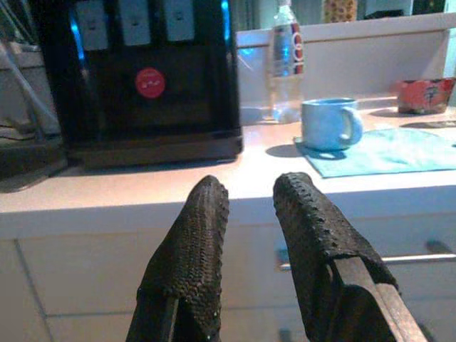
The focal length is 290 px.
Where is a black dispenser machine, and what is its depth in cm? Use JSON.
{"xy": [141, 70], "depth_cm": 43.3}
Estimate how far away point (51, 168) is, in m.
0.47
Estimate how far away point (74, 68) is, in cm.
42.3
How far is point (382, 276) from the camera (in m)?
0.06
